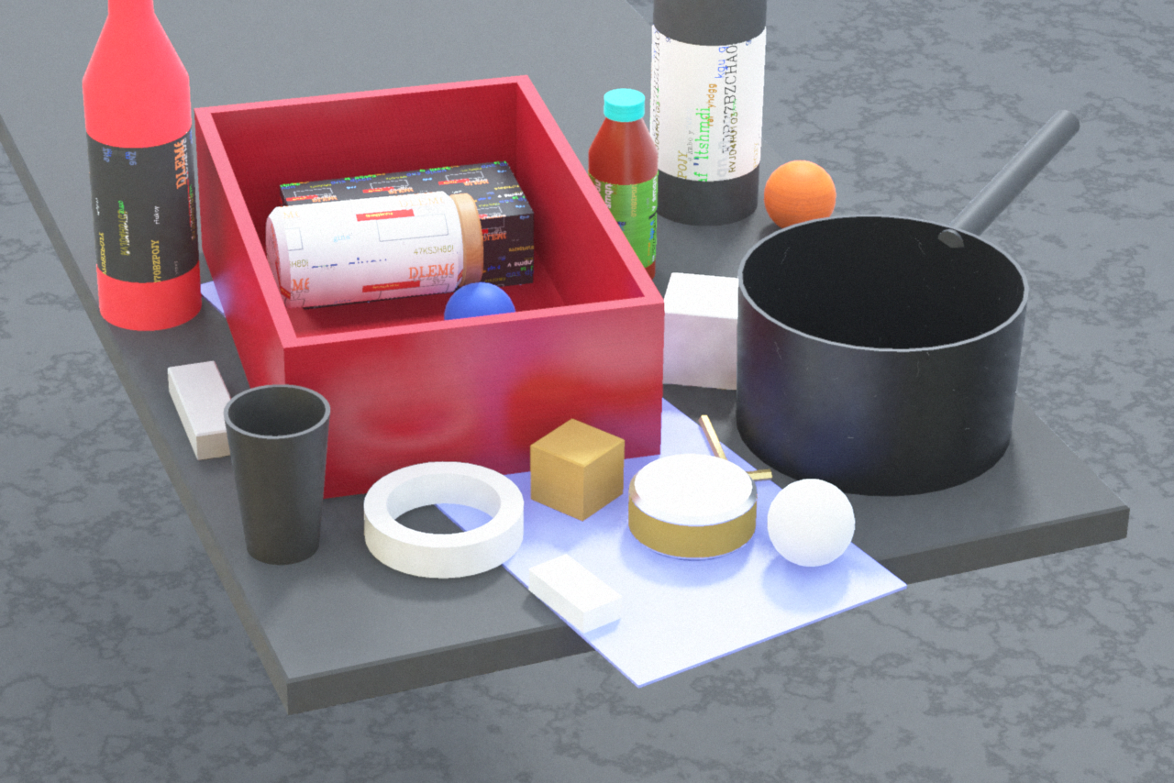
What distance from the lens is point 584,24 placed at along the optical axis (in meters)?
2.776

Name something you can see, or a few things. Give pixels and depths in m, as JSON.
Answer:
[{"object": "bottle", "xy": [627, 171], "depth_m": 2.291}, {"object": "cup", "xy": [279, 468], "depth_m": 1.960}]

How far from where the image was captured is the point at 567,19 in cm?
278.5

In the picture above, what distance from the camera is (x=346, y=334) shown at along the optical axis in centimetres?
202.4

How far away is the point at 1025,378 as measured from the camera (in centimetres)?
359.6

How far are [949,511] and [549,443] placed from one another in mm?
275

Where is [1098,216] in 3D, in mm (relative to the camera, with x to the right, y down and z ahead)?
(659, -225, 3960)

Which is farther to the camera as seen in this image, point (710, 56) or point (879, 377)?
point (710, 56)

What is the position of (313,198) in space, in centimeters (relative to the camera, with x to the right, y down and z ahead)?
(-20.7, -14.6, 231.8)

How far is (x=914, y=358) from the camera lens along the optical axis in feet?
6.668

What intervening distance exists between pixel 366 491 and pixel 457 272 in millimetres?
212

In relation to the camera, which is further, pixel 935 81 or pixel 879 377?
pixel 935 81

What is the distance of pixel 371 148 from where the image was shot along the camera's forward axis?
7.767 feet

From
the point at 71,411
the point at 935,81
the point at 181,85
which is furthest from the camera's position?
the point at 935,81

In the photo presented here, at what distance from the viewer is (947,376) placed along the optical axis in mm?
2047

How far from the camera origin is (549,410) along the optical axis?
2086 mm

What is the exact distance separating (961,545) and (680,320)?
0.279 meters

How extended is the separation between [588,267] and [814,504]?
32.7 cm
